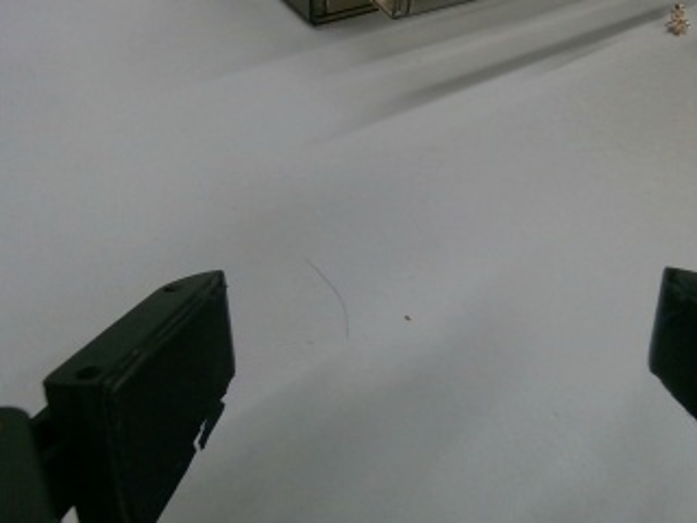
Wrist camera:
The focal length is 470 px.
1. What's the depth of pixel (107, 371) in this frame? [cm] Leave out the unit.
6.4
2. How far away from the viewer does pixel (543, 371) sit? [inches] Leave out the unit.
5.3
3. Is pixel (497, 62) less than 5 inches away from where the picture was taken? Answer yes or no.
No
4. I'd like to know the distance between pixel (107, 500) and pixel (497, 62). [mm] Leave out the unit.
240
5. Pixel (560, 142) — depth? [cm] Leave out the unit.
19.8
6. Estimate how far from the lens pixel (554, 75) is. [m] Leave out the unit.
0.229
